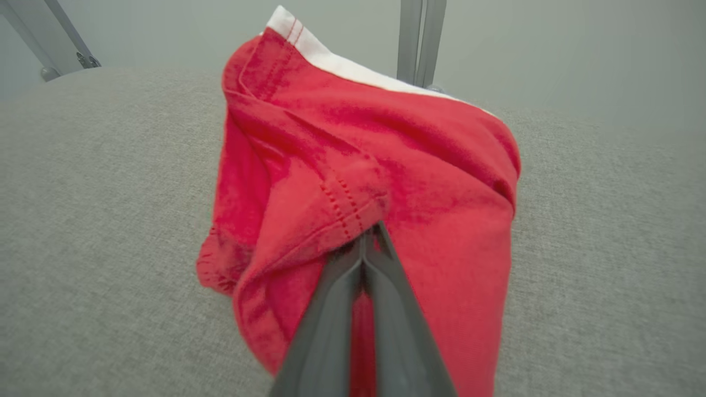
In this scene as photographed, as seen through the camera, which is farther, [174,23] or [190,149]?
[174,23]

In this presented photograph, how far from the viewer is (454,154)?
11.6cm

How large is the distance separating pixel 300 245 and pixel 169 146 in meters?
0.193

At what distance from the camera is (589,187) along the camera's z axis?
0.569ft

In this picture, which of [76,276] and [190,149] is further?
[190,149]

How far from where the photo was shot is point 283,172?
0.114m

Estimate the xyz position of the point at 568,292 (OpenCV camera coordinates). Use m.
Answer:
(0.104, 0.046, 0.127)

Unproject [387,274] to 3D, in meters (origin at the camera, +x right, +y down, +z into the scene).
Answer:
(0.009, 0.021, 0.072)

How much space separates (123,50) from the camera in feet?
2.510

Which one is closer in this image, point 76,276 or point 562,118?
point 76,276

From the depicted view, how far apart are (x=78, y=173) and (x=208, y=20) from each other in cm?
57.8

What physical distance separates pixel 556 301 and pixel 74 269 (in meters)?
0.252

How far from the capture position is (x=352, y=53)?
56.1cm

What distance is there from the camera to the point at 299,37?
15.0 centimetres

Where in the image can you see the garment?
[375, 166]

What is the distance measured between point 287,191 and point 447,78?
0.540 meters

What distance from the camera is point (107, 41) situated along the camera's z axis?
0.756 metres

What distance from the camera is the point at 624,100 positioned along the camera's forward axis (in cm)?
45.7
